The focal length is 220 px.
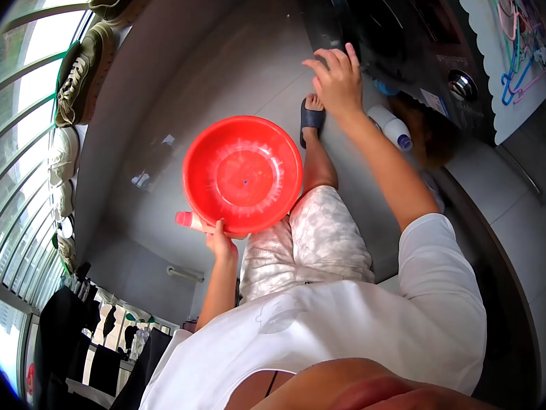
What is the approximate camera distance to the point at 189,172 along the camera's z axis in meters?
0.626

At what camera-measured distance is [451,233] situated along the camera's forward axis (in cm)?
25.2

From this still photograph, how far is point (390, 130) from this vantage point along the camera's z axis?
2.635 ft

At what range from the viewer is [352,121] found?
37.4 cm

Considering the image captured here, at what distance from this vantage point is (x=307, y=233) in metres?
0.619

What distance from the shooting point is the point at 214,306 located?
1.520 ft

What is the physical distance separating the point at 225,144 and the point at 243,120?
0.105 m

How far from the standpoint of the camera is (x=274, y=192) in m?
0.721

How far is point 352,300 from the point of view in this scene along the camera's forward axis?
9.84 inches

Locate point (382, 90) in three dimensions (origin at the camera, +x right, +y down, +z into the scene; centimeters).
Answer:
(51.6, -54.2, 81.3)

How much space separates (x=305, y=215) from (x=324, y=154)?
1.157 feet

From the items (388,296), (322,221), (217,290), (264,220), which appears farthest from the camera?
(264,220)

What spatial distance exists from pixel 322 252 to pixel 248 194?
321mm

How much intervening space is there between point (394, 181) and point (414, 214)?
74 millimetres

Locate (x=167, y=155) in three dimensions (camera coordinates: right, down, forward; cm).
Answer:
(-123.5, -56.5, 223.5)

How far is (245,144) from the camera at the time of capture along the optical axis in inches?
28.86

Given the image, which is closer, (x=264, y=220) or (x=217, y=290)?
(x=217, y=290)

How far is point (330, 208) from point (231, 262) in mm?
326

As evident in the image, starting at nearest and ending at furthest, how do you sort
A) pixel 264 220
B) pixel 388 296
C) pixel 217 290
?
1. pixel 388 296
2. pixel 217 290
3. pixel 264 220

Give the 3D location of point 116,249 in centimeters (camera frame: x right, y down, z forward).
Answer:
(-174.0, 50.1, 187.6)

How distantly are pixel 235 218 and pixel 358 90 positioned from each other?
53.2cm

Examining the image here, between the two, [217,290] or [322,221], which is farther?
[322,221]

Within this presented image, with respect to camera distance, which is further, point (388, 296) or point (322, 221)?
point (322, 221)
